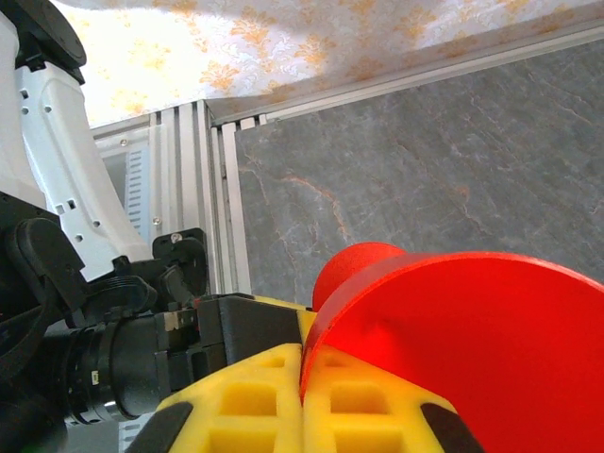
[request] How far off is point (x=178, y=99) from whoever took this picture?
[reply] 55.9 centimetres
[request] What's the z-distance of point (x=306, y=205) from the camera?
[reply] 46.6 centimetres
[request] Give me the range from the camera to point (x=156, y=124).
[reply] 56.3 centimetres
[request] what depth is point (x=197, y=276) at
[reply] 44.3 centimetres
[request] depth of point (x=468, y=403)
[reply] 11.5 centimetres
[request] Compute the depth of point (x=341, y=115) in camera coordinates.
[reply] 50.8 centimetres
